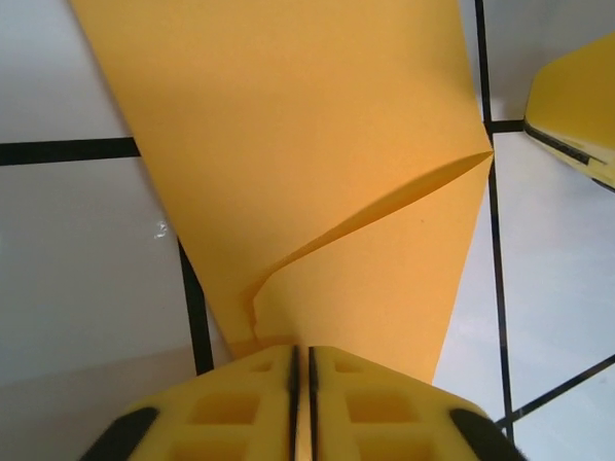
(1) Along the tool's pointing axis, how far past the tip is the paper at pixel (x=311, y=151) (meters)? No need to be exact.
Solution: It's 0.03 meters.
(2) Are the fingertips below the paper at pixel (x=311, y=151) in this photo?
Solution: Yes.
